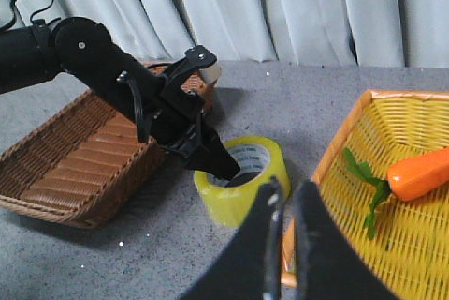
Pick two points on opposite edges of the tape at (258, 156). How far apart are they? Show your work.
Actual span ≈ 10.5 cm
Edge pixels: (203, 201), (281, 155)
Apparent span = √((281 - 203)² + (201 - 155)²) = 91 px
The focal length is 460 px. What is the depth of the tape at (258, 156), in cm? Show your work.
Distance = focal length × actual span / apparent span = 460 × 10.5 / 91 = 53.1 cm
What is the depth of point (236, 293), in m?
0.069
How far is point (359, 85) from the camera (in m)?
0.721
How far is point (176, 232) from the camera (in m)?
0.548
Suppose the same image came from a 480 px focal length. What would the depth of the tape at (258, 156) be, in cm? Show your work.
Distance = focal length × actual span / apparent span = 480 × 10.5 / 91 = 55.4 cm
